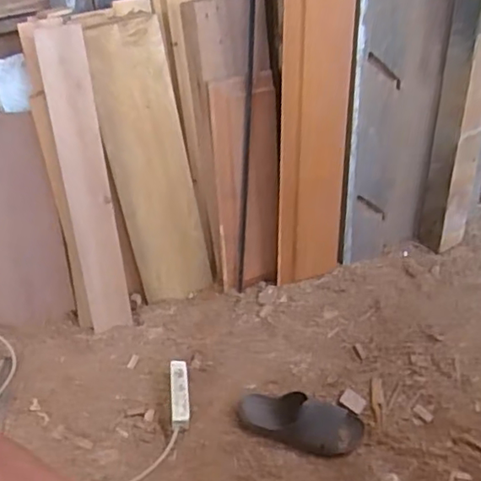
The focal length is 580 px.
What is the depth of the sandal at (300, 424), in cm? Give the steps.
Endpoints: (239, 400), (361, 441)
Physical size: about 29.0 cm
Apparent size = sqrt((361 - 239)^2 + (441 - 400)^2) = 129 px
Distance from the camera = focal length * physical size / apparent size = 580 * 29.0 / 129 = 130.4 cm
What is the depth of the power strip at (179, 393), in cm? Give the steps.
Endpoints: (178, 360), (181, 427)
Physical size: about 15.5 cm
Apparent size = sqrt((181 - 178)^2 + (427 - 360)^2) = 67 px
Distance from the camera = focal length * physical size / apparent size = 580 * 15.5 / 67 = 134.2 cm
